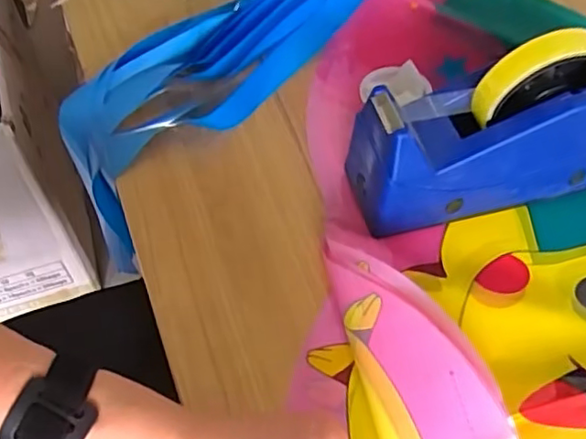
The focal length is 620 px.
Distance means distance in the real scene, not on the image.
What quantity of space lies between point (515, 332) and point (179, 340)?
0.706ft

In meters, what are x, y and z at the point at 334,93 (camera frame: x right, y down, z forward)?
(0.034, -0.109, 0.547)

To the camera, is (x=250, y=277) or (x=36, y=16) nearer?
(x=250, y=277)

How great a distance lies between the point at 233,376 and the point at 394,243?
0.480ft

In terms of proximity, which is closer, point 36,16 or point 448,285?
point 448,285

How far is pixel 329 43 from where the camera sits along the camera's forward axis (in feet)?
1.819

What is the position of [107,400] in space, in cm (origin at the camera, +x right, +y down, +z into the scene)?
(-8.8, 8.5, 28.1)

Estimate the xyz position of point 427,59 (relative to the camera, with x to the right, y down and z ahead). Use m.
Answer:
(0.114, -0.139, 0.554)

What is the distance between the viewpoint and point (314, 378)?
39.2 centimetres

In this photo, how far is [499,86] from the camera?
0.394 metres

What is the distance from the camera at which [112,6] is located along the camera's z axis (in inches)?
25.43

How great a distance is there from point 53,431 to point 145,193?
0.232 meters

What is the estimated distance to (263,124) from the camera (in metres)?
0.517

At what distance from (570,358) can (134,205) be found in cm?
31.4

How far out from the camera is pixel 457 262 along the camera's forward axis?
43.7cm

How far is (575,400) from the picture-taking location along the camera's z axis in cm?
36.8

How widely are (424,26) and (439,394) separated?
0.336 m

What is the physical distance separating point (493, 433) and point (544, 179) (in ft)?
0.611

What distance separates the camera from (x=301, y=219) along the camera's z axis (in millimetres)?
468

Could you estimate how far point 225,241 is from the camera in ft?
1.474
